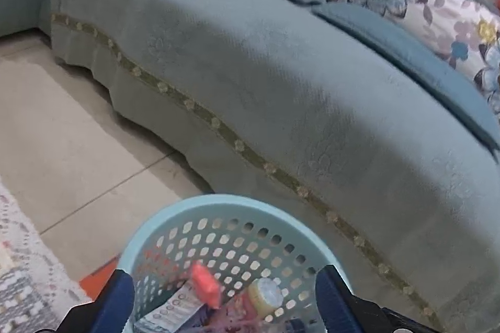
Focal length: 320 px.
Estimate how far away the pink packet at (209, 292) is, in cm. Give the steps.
True size: about 7.0 cm
Endpoints: (191, 265), (220, 307)
Size in pixels = sqrt((220 - 191)^2 + (307 - 265)^2) = 51 px
Depth = focal length * true size / size in pixels = 320 * 7.0 / 51 = 43.9 cm
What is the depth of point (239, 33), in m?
0.58
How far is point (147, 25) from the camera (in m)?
0.67
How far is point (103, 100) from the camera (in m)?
0.93
